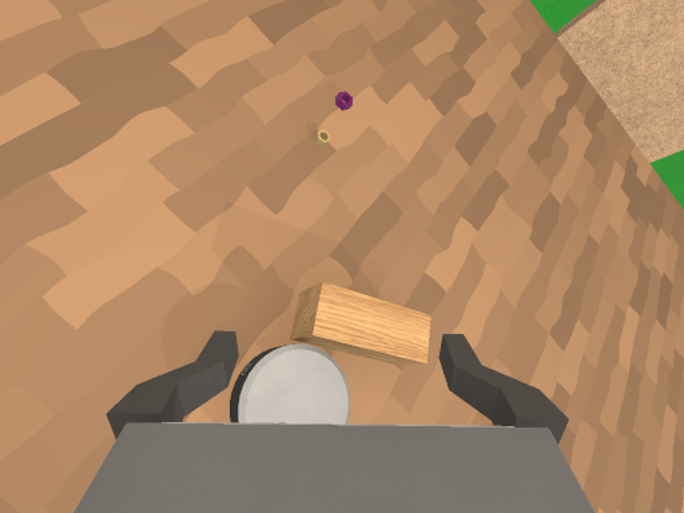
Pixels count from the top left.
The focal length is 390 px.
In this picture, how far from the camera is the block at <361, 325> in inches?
11.8 inches.
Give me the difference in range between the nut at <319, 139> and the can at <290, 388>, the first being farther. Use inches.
4.1 inches.
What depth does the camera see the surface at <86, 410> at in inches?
9.5 inches.
